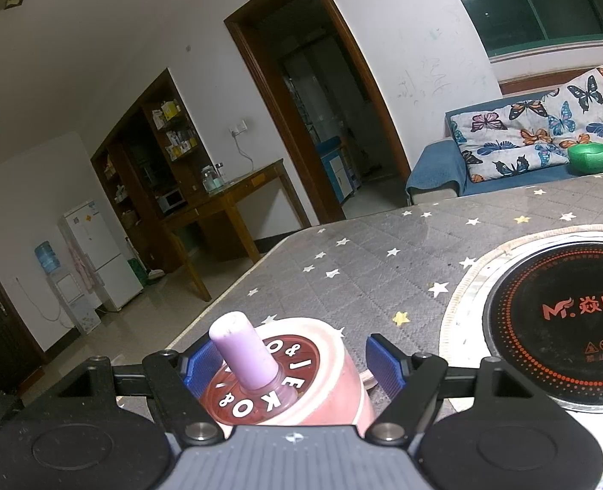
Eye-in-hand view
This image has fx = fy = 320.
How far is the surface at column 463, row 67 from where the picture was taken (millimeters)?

1609 millimeters

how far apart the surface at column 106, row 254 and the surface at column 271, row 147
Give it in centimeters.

260.6 centimeters

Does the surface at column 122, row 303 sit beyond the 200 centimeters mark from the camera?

yes

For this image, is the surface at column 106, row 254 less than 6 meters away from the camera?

yes

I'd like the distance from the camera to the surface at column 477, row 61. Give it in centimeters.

154.2 centimeters

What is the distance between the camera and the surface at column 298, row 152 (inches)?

98.8 inches

